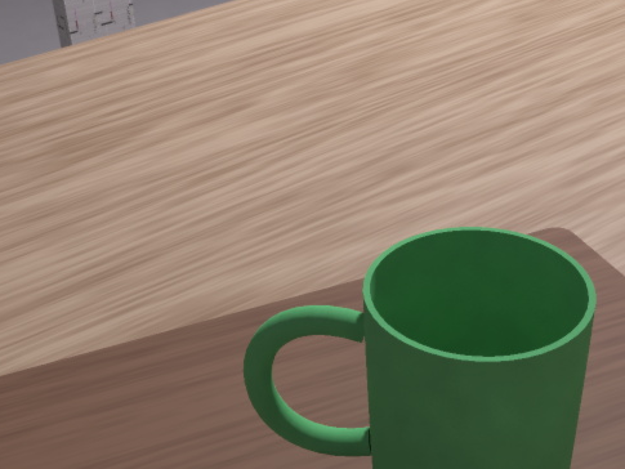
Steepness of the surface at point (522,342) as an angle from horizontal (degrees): 89 deg
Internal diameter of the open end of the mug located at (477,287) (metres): 0.07 m
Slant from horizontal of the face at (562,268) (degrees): 89 deg
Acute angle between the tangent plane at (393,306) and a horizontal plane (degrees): 89 deg
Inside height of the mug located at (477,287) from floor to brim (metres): 0.09 m
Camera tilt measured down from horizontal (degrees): 33 deg
